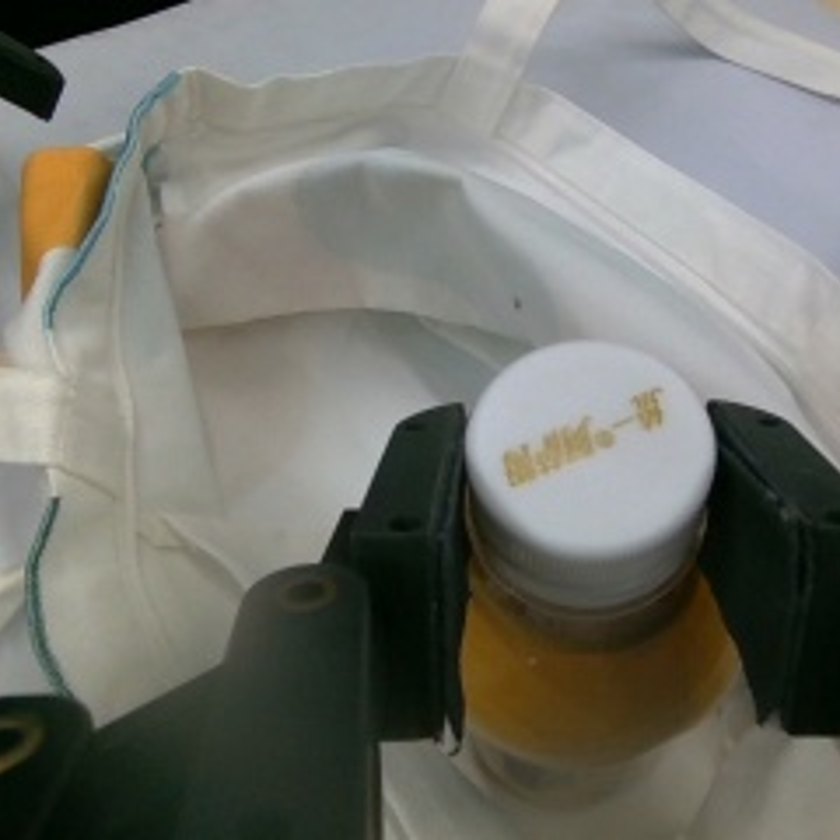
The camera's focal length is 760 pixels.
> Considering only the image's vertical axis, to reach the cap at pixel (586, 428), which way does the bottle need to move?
up
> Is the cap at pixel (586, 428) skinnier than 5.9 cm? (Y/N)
Y
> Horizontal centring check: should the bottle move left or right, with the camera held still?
left
